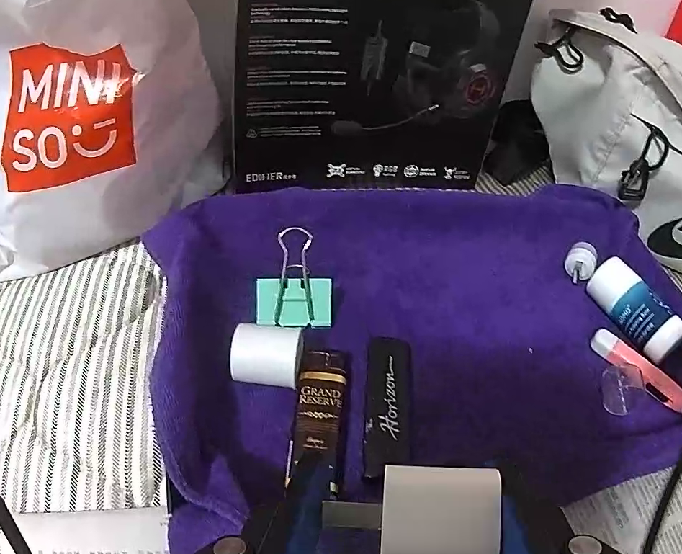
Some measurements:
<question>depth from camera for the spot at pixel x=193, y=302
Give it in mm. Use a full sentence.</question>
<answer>The estimated depth of the spot at pixel x=193, y=302 from the camera is 219 millimeters.</answer>
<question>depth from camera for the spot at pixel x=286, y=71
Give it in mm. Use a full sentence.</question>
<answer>The estimated depth of the spot at pixel x=286, y=71 from the camera is 286 millimeters.</answer>
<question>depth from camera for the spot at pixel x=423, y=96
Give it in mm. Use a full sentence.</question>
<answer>The estimated depth of the spot at pixel x=423, y=96 from the camera is 315 millimeters.</answer>
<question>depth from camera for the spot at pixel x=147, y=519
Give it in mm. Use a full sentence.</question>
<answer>The estimated depth of the spot at pixel x=147, y=519 from the camera is 161 millimeters.</answer>
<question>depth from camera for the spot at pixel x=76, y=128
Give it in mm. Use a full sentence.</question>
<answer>The estimated depth of the spot at pixel x=76, y=128 from the camera is 200 millimeters.</answer>
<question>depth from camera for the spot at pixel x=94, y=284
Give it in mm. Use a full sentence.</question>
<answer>The estimated depth of the spot at pixel x=94, y=284 from the camera is 269 millimeters.</answer>
